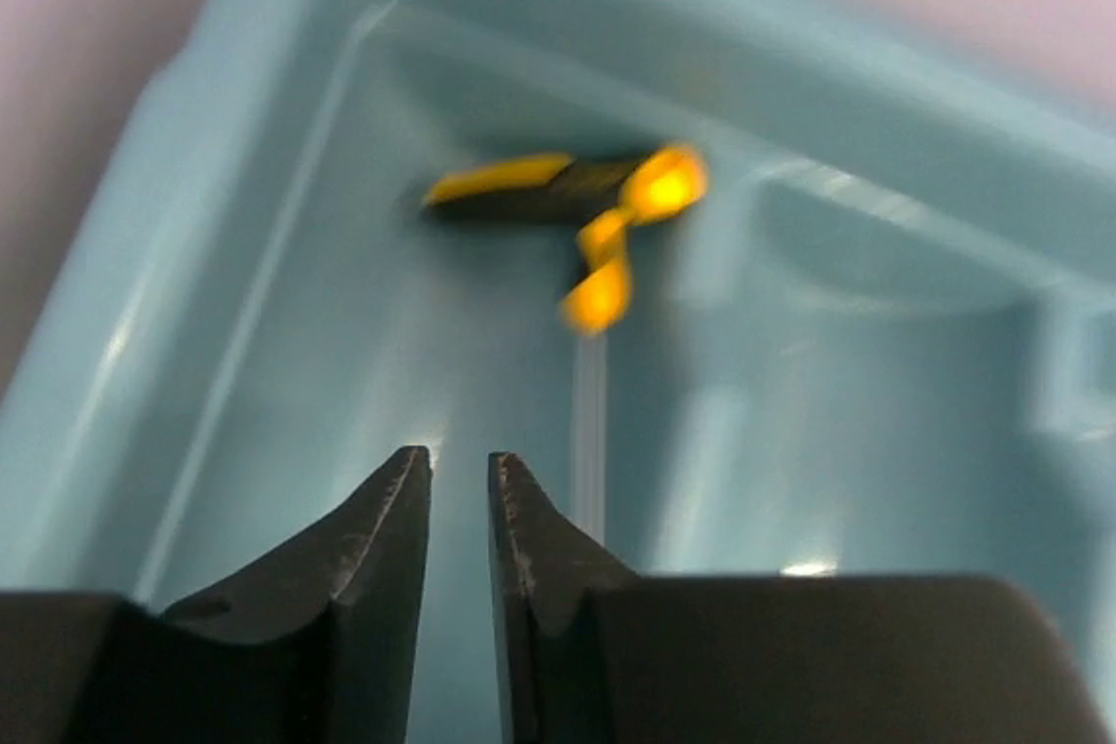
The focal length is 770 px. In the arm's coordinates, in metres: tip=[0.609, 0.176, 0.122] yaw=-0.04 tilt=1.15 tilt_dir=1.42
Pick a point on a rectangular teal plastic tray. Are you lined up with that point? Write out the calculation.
Rectangular teal plastic tray: at (862, 362)
Where the gripper would land, going straight down: (409, 499)
Gap right in the picture ≈ 0.147 m
Gap up in the picture ≈ 0.047 m
Picture right, in the arm's axes = (cos(yaw), sin(yaw)) = (cos(-0.04), sin(-0.04)) = (0.999, -0.040)
Picture up, in the arm's axes = (-sin(yaw), cos(yaw)) = (0.040, 0.999)
Move = gap right * picture right + gap up * picture up = 0.147 * (0.999, -0.040) + 0.047 * (0.040, 0.999) = (0.149, 0.041) m
Target = tip + move = (0.609, 0.176) + (0.149, 0.041) = (0.758, 0.217) m
Distance to move = sqrt(0.149^2 + 0.041^2) = 0.155 m
Lined up (within 0.02 m)? 0.155 >= 0.02, so no
